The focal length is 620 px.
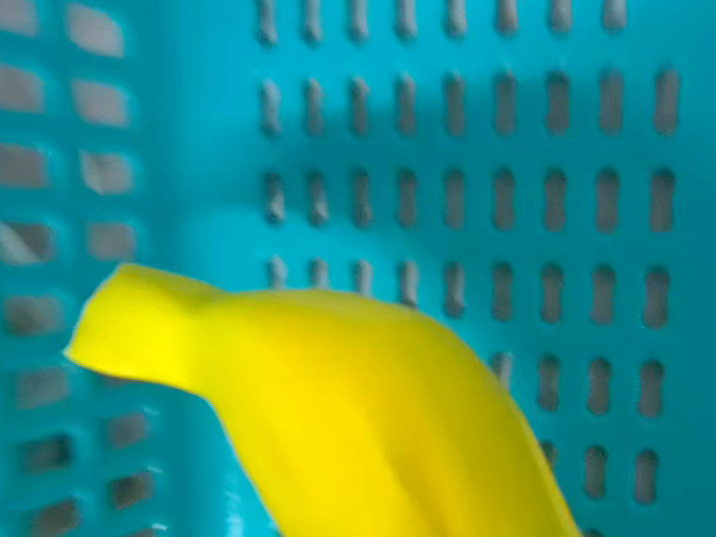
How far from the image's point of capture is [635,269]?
101 millimetres

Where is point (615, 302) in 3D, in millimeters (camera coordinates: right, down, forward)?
(46, 6, 103)

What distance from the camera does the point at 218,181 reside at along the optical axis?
0.431ft

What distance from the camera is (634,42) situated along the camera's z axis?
0.099 m

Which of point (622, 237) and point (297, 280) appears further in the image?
point (297, 280)

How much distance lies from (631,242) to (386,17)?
0.057 metres

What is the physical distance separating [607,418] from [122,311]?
8.1 cm

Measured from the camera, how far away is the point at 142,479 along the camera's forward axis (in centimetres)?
13.4

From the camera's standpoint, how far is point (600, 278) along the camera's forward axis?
0.104 meters

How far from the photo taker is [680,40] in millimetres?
96

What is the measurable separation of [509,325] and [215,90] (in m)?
0.070

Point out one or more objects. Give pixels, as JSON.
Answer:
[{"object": "banana", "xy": [387, 498]}]

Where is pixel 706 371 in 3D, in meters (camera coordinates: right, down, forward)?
(0.060, 0.017, 0.097)

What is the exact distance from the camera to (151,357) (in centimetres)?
9.8

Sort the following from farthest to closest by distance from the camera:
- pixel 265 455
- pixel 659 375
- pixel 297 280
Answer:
pixel 297 280 → pixel 659 375 → pixel 265 455

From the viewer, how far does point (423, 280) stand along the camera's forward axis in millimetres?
117

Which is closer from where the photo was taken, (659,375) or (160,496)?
(659,375)

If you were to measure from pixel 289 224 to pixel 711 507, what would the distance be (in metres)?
0.093
